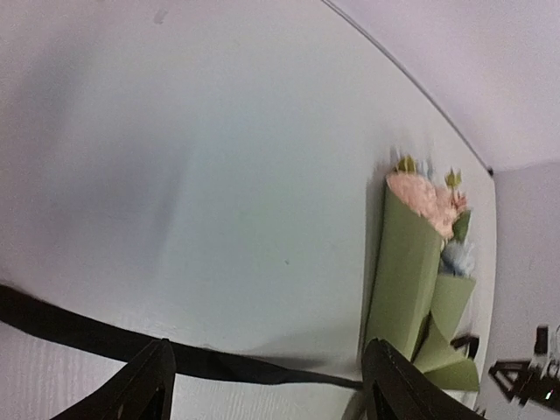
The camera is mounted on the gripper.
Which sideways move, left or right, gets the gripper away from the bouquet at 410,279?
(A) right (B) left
B
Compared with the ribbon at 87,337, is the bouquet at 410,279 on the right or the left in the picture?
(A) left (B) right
B
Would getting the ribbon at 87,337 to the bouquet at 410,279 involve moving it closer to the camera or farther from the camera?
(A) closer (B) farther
B
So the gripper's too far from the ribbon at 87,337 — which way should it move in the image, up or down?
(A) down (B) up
A
